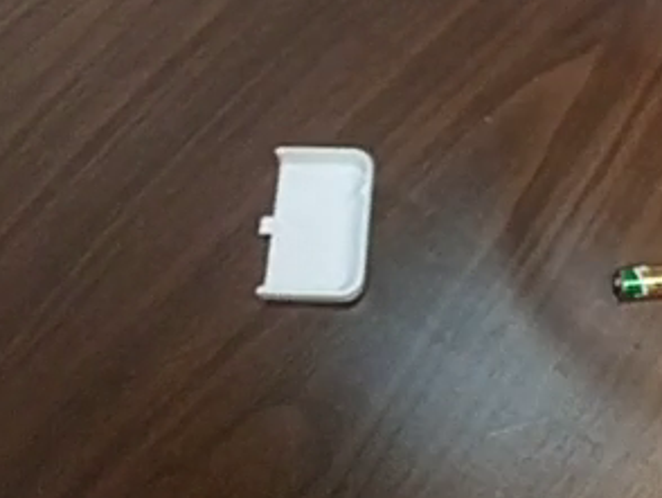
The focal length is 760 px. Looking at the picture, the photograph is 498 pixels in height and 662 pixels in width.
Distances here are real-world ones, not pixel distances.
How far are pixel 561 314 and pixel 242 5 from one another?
19.1 centimetres

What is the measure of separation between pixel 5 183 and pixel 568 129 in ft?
0.769

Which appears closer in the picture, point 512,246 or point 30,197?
point 512,246

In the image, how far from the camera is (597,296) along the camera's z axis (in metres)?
0.246

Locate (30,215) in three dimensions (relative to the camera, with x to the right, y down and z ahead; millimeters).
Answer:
(-126, -12, 301)

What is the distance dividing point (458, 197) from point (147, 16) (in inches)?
6.63

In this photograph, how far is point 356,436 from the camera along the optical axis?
24.4 cm

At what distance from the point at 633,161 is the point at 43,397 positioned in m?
0.237

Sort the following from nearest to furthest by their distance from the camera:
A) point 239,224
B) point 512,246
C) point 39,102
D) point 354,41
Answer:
point 512,246, point 239,224, point 354,41, point 39,102

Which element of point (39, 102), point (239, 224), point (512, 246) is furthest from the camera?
point (39, 102)

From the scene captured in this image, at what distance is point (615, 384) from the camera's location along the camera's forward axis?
0.766 ft

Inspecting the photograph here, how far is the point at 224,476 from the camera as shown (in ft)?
0.813

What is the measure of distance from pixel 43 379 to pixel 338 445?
11.6 cm

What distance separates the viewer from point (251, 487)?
0.244 meters

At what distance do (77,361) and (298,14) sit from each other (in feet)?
0.548

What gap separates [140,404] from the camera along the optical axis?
0.861 ft

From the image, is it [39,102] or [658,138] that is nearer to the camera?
[658,138]

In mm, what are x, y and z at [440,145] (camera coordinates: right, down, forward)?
(40, -39, 278)

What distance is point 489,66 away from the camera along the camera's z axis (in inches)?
11.31

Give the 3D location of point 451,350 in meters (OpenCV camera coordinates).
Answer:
(0.040, 0.034, 0.249)

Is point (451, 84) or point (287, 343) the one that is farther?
point (451, 84)

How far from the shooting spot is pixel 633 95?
10.69 inches

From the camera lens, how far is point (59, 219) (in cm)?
29.8
